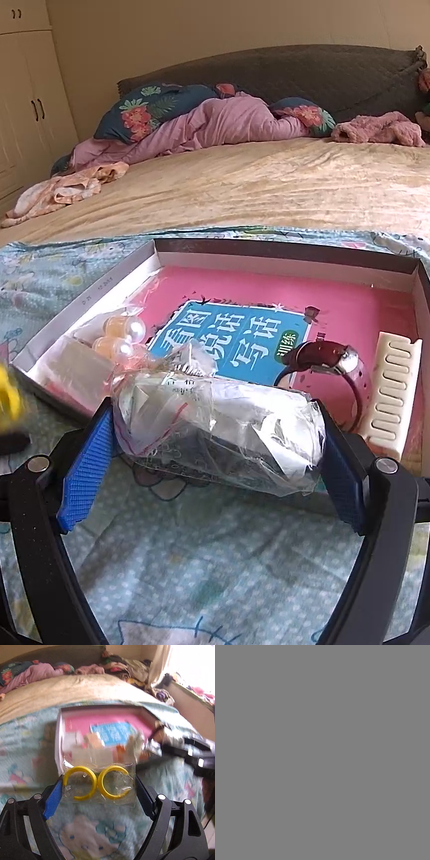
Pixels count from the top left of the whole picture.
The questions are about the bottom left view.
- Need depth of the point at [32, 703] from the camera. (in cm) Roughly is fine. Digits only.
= 35
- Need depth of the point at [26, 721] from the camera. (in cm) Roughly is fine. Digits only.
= 25
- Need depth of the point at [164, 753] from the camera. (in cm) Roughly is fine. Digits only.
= 14
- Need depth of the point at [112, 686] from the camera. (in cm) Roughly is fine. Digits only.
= 66
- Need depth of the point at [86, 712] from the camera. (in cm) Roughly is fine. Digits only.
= 30
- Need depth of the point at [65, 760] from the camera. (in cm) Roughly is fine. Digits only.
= 16
